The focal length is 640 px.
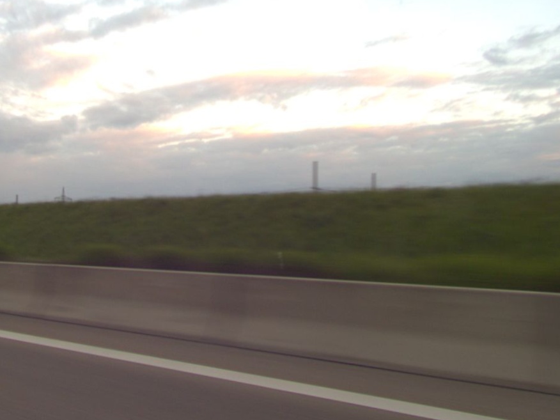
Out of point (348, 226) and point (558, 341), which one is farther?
point (348, 226)

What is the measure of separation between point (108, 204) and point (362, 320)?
41.9 metres

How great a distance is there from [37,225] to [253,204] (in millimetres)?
18622

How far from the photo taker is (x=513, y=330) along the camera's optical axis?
242 inches

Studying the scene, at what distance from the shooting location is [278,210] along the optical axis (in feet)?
121

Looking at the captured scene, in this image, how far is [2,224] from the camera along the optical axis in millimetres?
49342

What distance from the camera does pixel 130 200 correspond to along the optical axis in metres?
45.8

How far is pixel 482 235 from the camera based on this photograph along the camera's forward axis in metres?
29.2

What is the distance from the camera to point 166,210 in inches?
1643

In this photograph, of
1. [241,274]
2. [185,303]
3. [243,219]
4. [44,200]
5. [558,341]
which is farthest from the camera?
[44,200]

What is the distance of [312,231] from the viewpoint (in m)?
33.9

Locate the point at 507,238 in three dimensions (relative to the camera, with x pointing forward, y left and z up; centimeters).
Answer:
(2871, -916, -114)

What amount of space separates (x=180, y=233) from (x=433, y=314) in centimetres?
3228

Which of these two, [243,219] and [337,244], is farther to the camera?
[243,219]

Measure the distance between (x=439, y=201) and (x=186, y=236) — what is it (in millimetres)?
13679

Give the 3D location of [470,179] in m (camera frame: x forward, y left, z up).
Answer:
(33.97, -9.12, 1.47)

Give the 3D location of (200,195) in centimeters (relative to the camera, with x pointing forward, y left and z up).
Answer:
(4177, 528, 94)

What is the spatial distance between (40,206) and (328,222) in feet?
90.3

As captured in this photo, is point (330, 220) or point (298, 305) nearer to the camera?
point (298, 305)

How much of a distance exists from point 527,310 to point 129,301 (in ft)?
15.7

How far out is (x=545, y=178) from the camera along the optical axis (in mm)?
32023

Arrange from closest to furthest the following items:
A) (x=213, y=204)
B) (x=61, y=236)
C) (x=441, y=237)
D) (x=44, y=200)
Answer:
(x=441, y=237) < (x=213, y=204) < (x=61, y=236) < (x=44, y=200)

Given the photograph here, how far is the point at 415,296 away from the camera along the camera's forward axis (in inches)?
262
